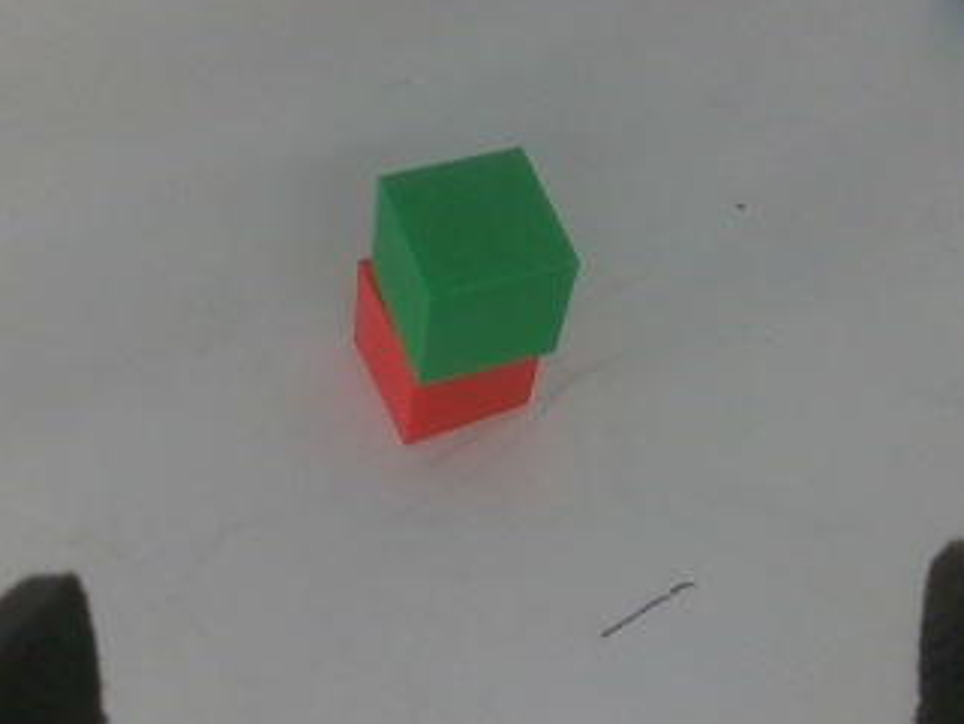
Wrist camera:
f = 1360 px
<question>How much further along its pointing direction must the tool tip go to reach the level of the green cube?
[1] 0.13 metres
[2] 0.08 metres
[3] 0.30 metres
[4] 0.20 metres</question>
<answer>3</answer>
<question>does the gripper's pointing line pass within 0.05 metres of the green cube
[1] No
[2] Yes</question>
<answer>1</answer>
